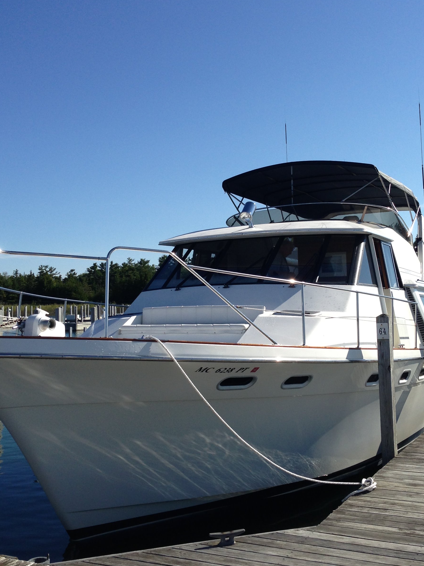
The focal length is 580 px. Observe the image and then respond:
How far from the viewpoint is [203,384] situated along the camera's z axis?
5.19m

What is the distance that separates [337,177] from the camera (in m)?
9.40

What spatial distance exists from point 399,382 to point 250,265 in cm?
239

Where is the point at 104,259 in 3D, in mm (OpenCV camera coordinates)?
(-890, -196, 4865)

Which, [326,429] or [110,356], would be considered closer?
[110,356]

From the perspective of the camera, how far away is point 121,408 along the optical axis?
505cm

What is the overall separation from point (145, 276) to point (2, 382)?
27.7 m

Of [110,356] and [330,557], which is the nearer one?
[330,557]

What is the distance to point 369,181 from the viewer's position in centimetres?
948

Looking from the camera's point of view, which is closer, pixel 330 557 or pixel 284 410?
pixel 330 557

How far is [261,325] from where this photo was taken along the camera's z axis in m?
6.44

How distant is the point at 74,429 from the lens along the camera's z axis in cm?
506

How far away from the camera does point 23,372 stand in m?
4.80

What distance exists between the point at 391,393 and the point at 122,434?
293cm

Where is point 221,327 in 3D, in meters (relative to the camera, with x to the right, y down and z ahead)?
(0.11, 0.47, 6.28)

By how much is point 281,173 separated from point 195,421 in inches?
210

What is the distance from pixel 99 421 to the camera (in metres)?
5.06

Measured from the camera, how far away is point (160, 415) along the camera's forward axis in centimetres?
518

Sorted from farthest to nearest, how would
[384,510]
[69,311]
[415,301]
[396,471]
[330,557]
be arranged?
[69,311] → [415,301] → [396,471] → [384,510] → [330,557]

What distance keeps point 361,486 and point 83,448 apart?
247cm

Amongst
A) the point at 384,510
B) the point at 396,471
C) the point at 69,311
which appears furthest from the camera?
the point at 69,311

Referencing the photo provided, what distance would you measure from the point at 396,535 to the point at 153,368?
2.24 metres

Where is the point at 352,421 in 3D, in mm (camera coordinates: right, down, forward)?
(1580, 1551, 6514)
